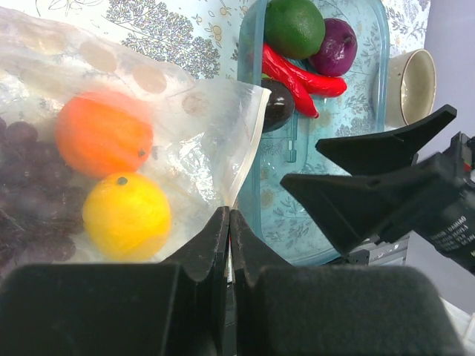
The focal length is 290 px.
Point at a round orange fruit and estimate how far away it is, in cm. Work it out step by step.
Location: (105, 133)
Edge pixels: (56, 138), (152, 130)
Size in the image = √((152 - 56)² + (138 - 130)²) = 96 px
Real size ≈ 8.0 cm
Depth = focal length × real size / size in the image = 290 × 8.0 / 96 = 24.2 cm
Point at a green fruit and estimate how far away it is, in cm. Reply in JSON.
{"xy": [294, 26], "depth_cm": 33.8}
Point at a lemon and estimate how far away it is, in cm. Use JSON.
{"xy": [126, 211], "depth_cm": 21.7}
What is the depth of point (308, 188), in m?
0.238
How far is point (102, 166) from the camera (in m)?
0.232
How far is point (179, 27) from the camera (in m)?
0.310
